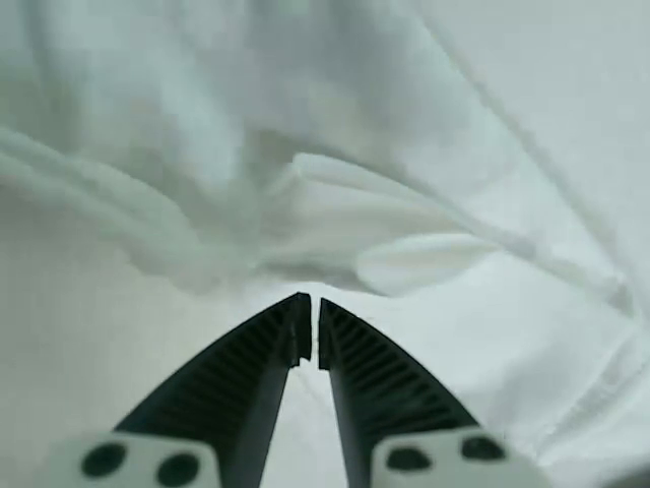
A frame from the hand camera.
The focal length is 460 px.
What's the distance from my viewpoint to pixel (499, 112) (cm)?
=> 14.4 cm
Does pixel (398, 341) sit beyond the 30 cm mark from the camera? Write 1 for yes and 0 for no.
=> 0
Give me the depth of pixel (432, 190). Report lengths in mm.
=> 153 mm
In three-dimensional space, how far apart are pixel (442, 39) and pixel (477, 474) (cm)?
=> 11.7 cm
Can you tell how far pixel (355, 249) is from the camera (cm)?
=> 15.9 cm
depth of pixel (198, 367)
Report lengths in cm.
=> 9.9 cm
